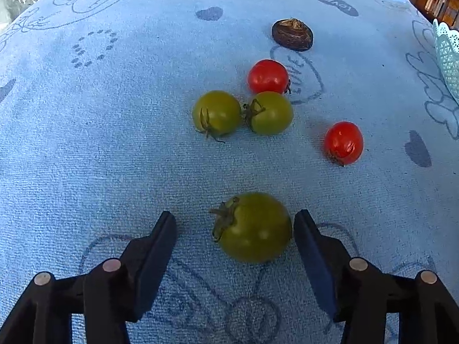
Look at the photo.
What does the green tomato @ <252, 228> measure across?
0.035 m or so.
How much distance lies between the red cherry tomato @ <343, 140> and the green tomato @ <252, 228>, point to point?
I'd say 0.083 m.
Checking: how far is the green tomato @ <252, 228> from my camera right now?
Approximately 0.099 m.
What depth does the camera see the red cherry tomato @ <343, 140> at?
0.144 m, roughly.
